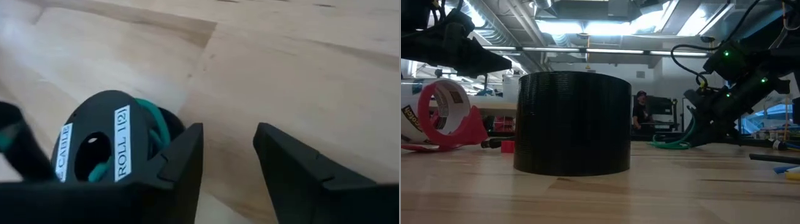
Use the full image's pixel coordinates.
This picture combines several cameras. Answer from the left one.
- For alignment with the small black spool seen at 99,145, what lateral step should the arm take?
a) 6.3cm to the right b) 6.3cm to the left
- b) 6.3cm to the left
